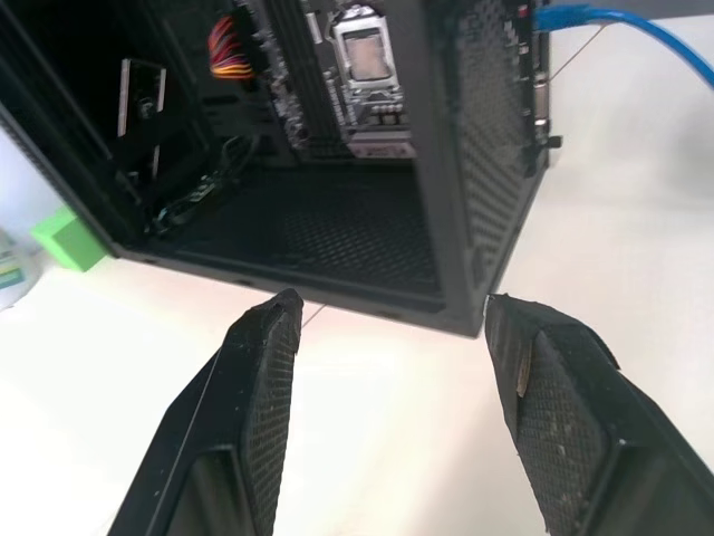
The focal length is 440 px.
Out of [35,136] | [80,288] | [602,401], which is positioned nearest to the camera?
[602,401]

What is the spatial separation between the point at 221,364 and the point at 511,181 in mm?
240

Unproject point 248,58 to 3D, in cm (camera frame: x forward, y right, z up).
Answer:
(37.3, -9.4, 18.2)

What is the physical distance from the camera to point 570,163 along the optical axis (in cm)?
34.2

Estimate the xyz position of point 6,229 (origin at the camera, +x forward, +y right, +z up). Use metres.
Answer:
(0.492, -0.399, 0.047)

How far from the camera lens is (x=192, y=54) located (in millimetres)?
422

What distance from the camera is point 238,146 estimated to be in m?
0.48

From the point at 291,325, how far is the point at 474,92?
152 mm

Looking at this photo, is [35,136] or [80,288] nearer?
[35,136]

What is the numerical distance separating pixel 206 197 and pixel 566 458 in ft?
1.50

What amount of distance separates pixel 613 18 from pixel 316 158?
0.27 metres

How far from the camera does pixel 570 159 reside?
34.7 cm

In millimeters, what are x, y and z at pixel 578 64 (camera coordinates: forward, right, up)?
(462, 234, 220)

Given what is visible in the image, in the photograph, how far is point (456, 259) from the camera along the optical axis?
0.21 meters

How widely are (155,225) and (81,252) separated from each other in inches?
3.22

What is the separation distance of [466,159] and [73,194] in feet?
1.22

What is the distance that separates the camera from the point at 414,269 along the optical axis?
297 mm

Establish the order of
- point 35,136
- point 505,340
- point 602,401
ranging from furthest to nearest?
point 35,136
point 505,340
point 602,401

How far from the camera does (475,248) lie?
0.23 m

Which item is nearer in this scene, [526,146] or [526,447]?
[526,447]

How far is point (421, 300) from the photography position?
0.845 feet

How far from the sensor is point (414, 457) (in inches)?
7.98

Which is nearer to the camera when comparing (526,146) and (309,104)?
(526,146)
